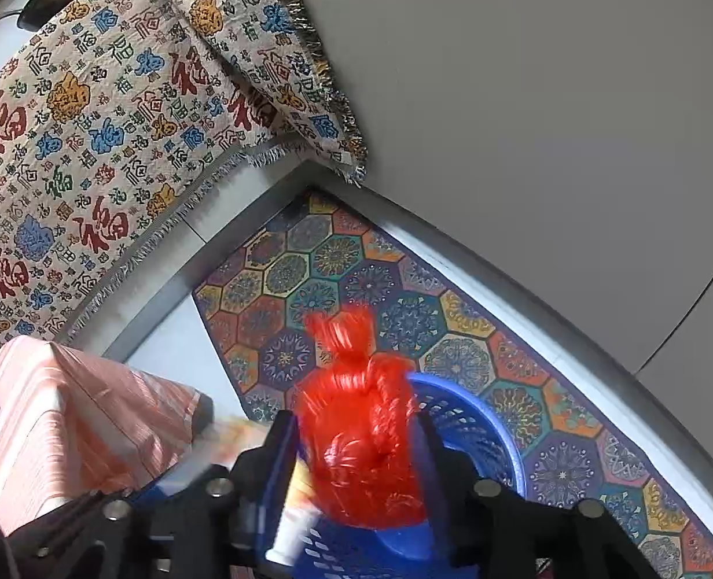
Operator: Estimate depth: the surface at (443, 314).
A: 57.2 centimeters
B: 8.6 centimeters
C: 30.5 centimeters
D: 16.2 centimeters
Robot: A
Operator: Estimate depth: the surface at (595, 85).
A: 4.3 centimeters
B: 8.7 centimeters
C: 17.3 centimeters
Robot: C
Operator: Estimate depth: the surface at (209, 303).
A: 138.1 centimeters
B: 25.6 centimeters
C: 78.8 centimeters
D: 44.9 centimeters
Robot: C
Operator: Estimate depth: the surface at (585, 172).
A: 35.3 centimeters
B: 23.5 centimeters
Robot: B
